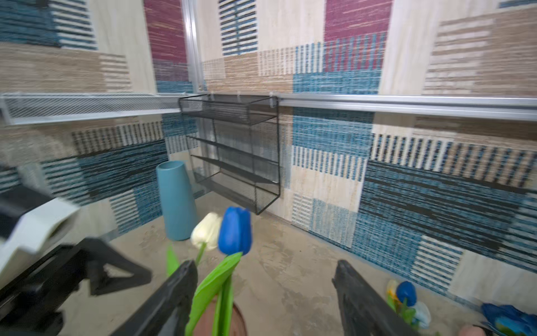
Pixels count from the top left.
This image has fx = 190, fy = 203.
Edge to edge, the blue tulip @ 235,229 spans 0.03m.
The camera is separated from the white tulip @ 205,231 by 0.23m.
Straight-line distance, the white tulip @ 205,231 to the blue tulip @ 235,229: 0.08m.
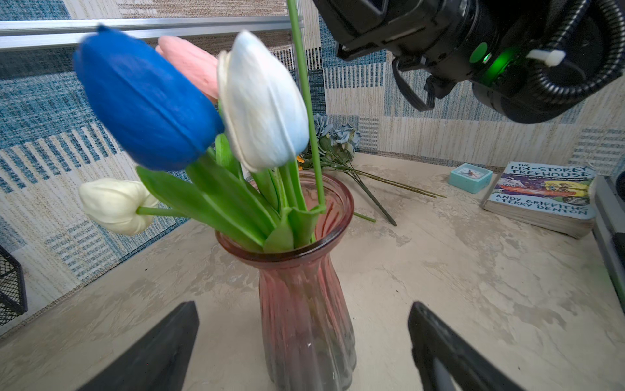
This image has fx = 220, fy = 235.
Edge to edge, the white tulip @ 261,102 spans 0.03m.
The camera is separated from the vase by 0.18m.
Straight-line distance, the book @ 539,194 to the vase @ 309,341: 0.51m.
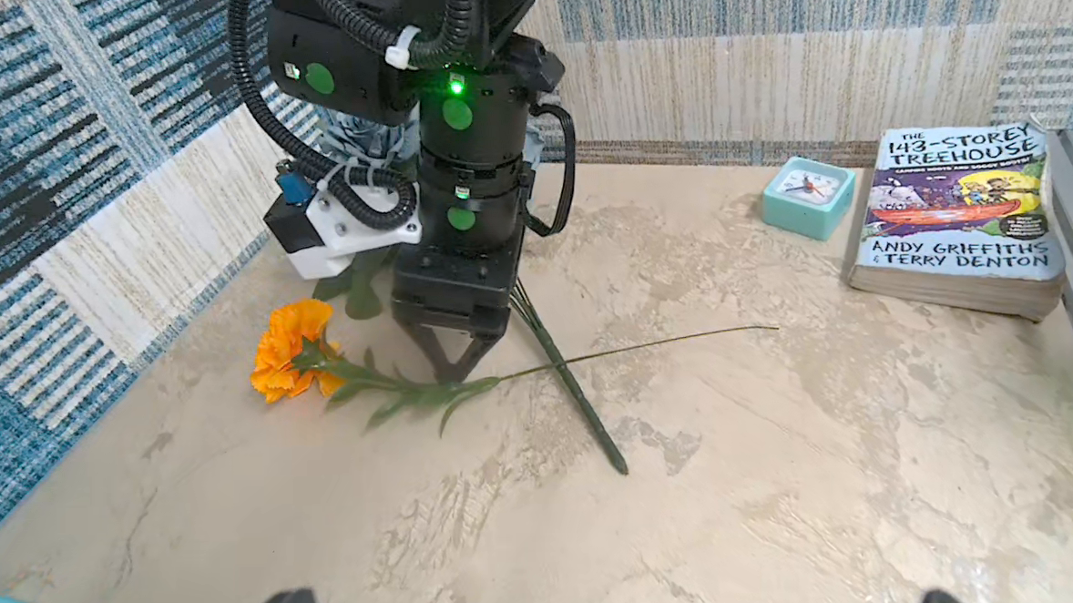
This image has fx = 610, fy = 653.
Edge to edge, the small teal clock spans 0.07m.
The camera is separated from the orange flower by 0.48m.
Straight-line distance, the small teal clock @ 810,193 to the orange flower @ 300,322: 0.43m.
